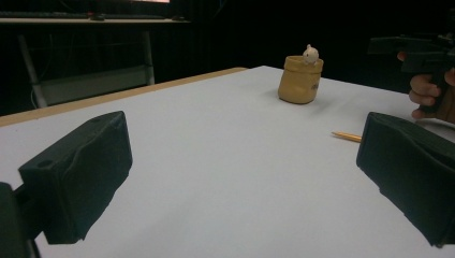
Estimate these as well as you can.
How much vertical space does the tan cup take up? 80 mm
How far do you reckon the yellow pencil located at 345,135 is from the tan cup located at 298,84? 146 mm
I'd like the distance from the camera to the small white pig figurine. 409 mm
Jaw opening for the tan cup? 68 mm
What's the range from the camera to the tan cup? 434 mm
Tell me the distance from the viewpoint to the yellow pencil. 326 mm
